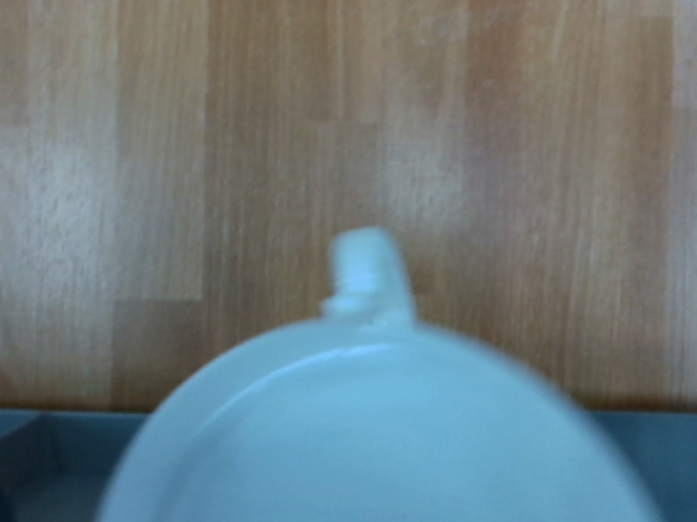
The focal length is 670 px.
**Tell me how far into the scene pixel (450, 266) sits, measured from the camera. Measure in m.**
about 0.215 m

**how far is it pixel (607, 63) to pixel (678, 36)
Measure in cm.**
about 2.4 cm

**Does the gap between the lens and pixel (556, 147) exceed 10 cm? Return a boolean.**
true

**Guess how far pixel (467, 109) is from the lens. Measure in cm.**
about 21.4 cm

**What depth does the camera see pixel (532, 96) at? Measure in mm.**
about 214 mm

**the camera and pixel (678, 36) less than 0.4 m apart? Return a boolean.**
true

